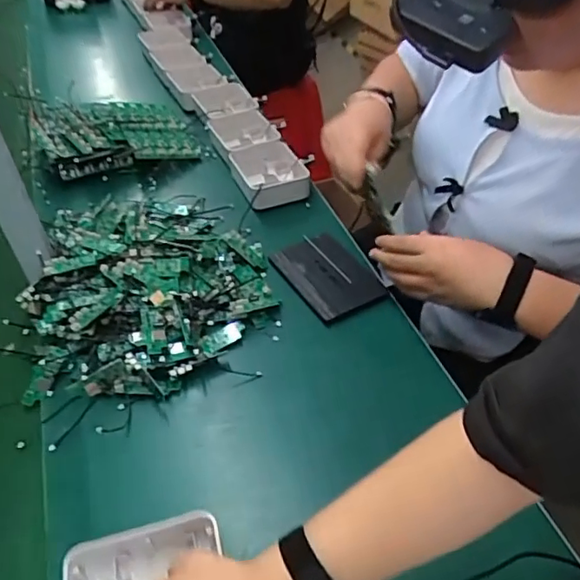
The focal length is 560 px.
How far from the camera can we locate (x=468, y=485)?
37.3cm

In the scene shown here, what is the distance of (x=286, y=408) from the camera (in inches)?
24.09

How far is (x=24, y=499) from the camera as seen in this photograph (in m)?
0.604

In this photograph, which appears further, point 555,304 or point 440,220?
point 440,220

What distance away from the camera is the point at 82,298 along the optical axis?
672mm

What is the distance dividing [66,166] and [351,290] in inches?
20.13

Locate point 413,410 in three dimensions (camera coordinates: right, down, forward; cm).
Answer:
(13.5, 13.1, 61.4)

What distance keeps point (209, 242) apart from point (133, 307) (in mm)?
147

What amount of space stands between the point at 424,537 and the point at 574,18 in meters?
0.439

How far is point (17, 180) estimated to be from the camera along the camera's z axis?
2.176 feet

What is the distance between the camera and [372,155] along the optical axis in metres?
0.670

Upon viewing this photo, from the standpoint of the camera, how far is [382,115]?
751mm

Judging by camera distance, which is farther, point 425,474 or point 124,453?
point 124,453

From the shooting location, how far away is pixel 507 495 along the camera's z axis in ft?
1.201

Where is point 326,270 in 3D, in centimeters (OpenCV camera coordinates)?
(4.8, -2.6, 74.7)

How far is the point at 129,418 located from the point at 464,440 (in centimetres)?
36.2

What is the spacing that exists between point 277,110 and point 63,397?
1192 millimetres

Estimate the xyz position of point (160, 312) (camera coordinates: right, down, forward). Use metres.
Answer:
(-0.150, 0.026, 0.653)

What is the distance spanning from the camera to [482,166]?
2.221ft

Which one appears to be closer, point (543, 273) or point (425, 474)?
point (425, 474)

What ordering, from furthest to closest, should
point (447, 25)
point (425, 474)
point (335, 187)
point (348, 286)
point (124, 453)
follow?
point (335, 187) → point (348, 286) → point (124, 453) → point (447, 25) → point (425, 474)

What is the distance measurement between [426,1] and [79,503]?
55.0cm

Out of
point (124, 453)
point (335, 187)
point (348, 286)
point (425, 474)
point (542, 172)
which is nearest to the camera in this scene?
point (425, 474)
